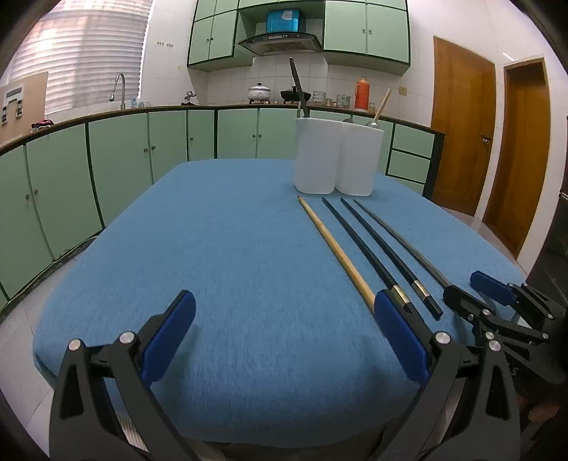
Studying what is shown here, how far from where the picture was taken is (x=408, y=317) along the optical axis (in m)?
0.08

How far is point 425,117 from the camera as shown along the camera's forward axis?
5.629ft

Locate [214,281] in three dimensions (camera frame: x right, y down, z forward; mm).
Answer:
(-53, 36, 157)

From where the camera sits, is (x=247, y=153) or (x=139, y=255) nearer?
(x=139, y=255)

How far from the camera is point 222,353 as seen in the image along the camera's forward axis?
0.10m

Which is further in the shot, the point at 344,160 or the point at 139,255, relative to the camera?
the point at 344,160

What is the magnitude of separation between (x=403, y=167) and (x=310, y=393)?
1.90m

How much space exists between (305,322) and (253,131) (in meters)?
2.02

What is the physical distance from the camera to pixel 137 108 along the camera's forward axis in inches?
40.01

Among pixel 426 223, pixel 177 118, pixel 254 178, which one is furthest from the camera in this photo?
pixel 177 118

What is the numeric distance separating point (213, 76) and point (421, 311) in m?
3.09

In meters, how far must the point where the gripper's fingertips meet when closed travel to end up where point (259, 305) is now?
0.02

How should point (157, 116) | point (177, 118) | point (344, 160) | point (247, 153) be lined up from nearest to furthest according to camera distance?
point (344, 160), point (157, 116), point (177, 118), point (247, 153)

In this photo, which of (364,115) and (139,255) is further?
(364,115)

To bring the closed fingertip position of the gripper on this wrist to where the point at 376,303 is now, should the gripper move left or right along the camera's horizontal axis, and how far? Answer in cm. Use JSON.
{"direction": "right", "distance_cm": 5.1}

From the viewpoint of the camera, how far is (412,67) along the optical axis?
4.902 feet

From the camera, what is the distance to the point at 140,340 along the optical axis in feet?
0.21

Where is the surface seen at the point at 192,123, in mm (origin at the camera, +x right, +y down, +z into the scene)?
(-810, -962, 1607)

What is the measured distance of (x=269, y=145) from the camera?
1.88m

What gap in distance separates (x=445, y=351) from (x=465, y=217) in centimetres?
273.3

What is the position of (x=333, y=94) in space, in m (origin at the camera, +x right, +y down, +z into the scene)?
(0.503, -1.469, 1.931)

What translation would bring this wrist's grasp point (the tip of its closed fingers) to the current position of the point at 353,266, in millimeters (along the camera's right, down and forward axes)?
(56, -8, 43)

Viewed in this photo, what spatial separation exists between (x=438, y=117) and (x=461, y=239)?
2331 mm

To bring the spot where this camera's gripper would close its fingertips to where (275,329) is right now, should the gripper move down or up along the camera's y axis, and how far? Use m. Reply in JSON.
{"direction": "down", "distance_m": 0.023}

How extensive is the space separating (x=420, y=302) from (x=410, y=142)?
5.926 feet

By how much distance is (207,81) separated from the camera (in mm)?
2189

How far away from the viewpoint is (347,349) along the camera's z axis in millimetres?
111
